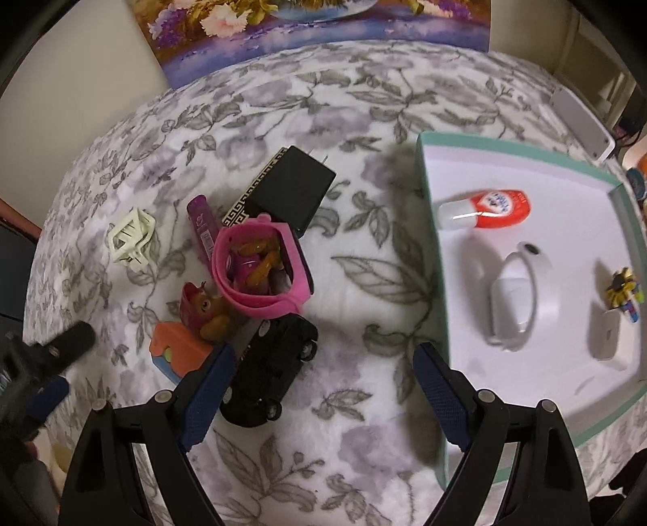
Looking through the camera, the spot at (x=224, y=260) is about 5.4 inches away.
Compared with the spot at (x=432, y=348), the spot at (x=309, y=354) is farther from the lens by 1.5 inches.
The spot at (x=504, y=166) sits 6.1 inches from the camera.
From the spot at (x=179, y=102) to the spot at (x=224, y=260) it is 14.5 inches.
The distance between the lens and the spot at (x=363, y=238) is 6.4 inches.
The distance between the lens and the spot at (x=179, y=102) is 11.2 inches.
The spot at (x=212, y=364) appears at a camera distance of 3.5 inches.
